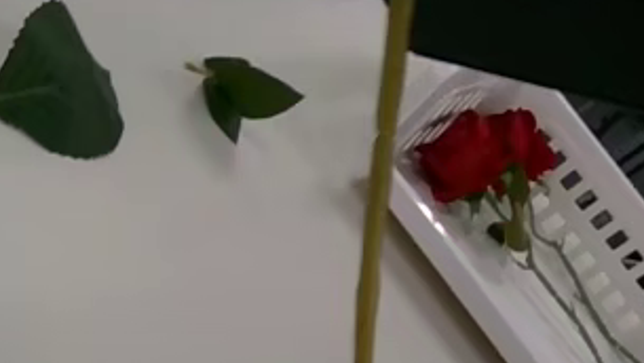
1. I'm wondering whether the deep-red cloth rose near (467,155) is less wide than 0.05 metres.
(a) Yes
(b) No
b
